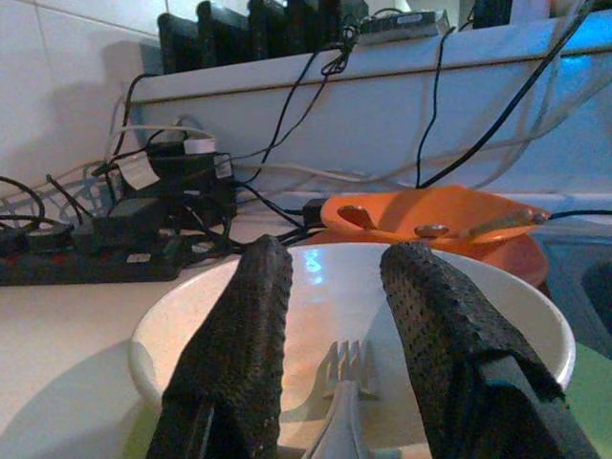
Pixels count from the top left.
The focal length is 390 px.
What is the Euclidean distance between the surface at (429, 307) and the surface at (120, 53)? about 760 mm
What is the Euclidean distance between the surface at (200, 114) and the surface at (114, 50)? about 188 mm
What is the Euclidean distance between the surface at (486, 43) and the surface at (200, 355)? about 508 mm
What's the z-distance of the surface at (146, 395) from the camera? about 120 mm
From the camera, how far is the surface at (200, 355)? about 62 mm
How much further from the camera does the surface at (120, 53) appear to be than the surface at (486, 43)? about 213 mm
